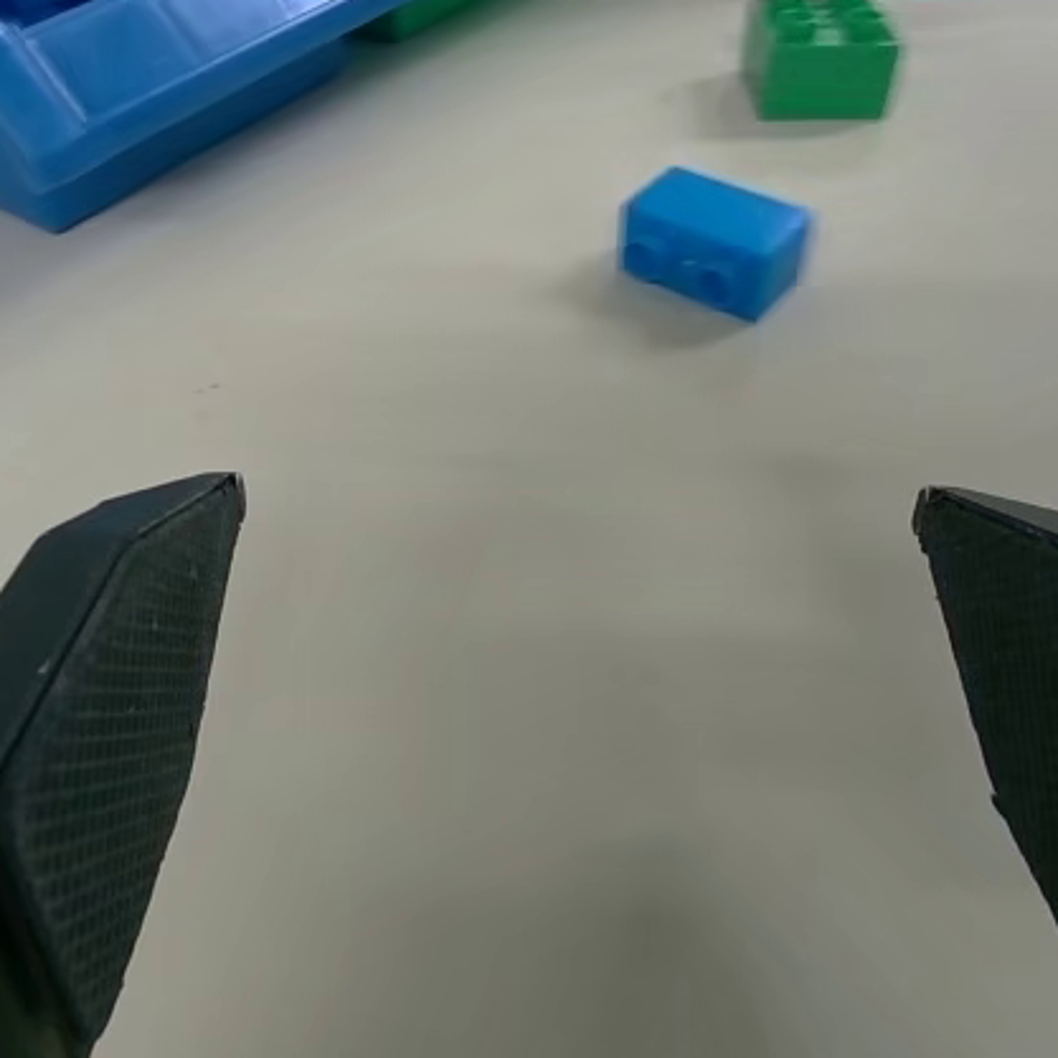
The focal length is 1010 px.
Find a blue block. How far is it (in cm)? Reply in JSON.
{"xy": [706, 239], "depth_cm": 18.5}
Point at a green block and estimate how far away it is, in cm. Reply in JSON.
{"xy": [820, 54], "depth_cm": 23.9}
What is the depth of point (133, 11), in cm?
20.1
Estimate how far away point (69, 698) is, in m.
0.06
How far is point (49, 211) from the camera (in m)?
0.21
